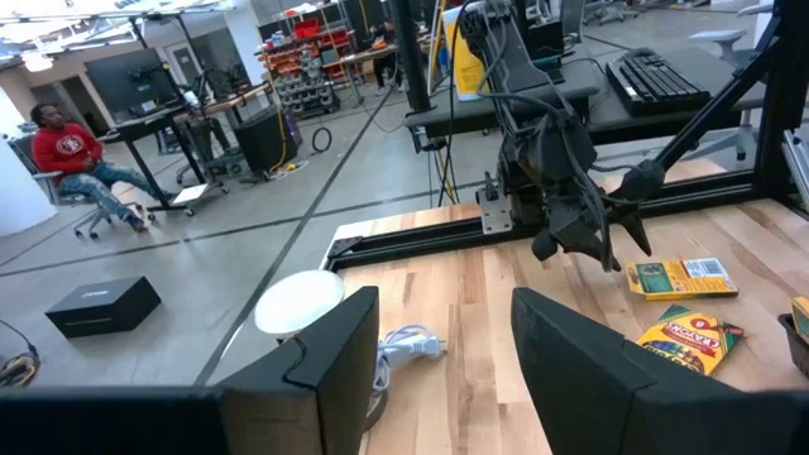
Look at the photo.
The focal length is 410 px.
Looking down from my wrist, is the bulb at pixel 300,303 off to my left? (Y/N)
=> Y
How far does the TCP still need to travel forward to reach the level of the bulb at pixel 300,303? (Unit: mm) Use a full sentence.
=> Counting only the direction the gripper points, the bulb at pixel 300,303 is ahead of the jaw tips by 260 millimetres.
